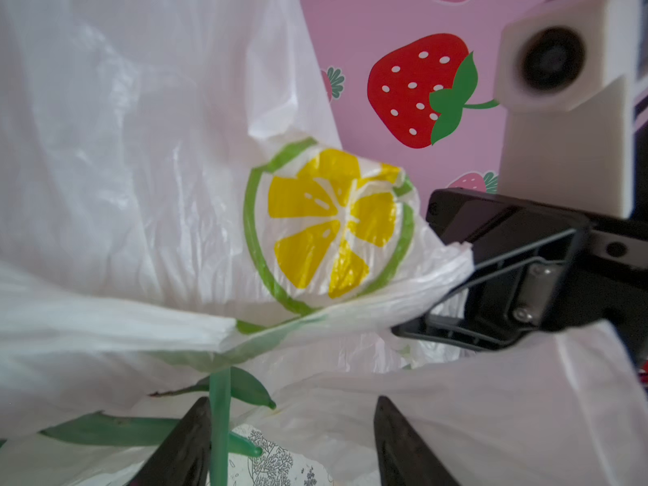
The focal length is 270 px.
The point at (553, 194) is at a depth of 0.141 m.
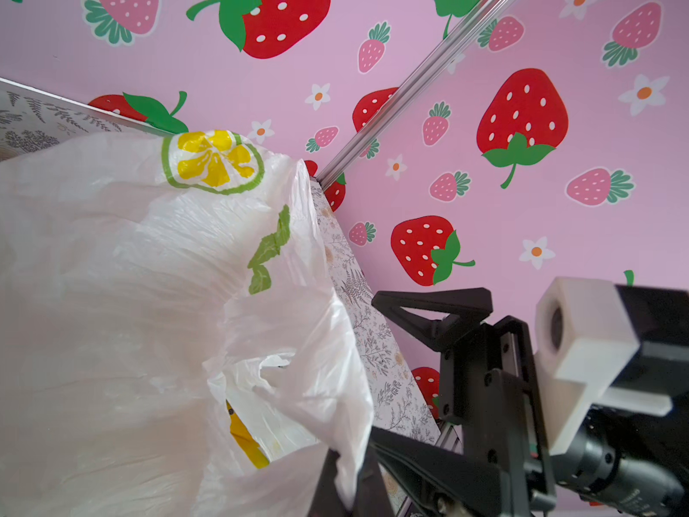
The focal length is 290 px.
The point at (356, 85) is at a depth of 0.680 m.
